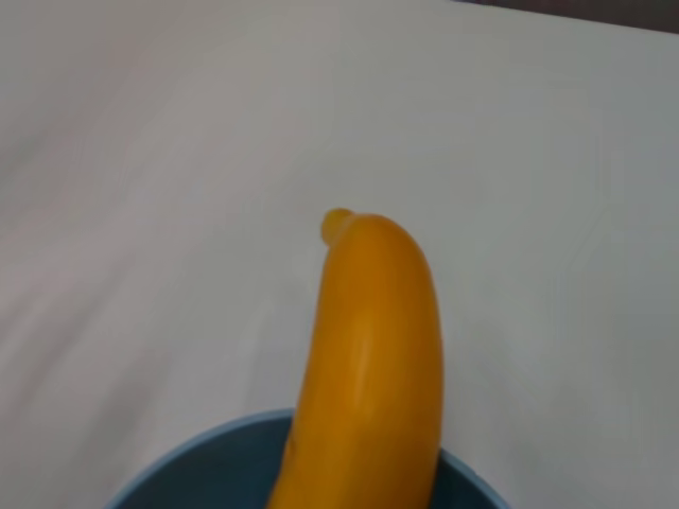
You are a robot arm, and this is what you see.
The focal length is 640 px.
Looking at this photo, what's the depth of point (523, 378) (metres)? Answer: 0.265
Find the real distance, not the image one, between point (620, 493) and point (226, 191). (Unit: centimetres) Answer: 23.7
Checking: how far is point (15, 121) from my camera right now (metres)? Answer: 0.421
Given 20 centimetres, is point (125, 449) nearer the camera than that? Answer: Nope.
